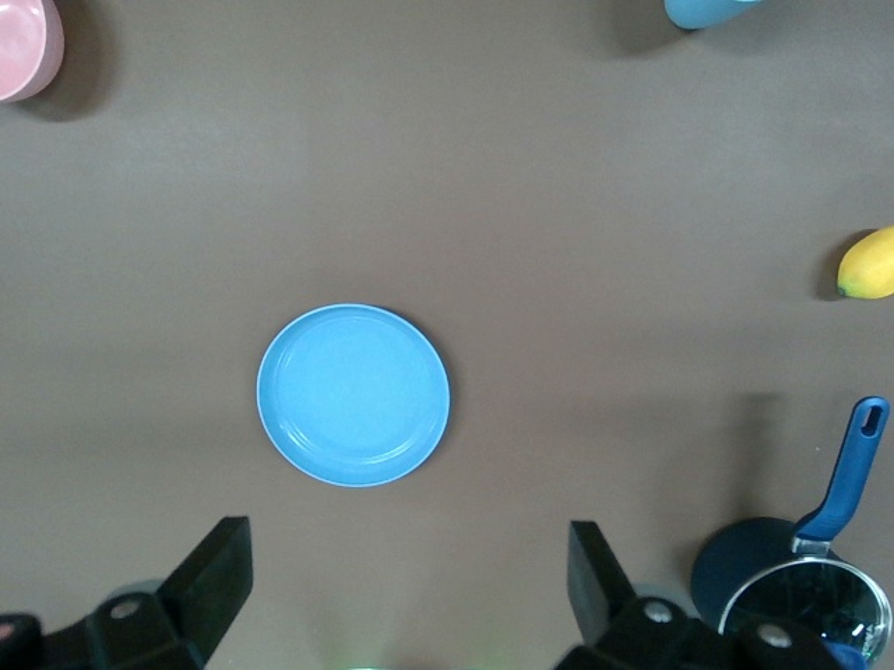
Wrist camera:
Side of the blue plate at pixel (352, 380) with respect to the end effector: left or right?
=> left
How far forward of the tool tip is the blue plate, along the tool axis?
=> 40.6 cm
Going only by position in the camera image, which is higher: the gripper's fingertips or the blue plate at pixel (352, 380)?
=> the blue plate at pixel (352, 380)
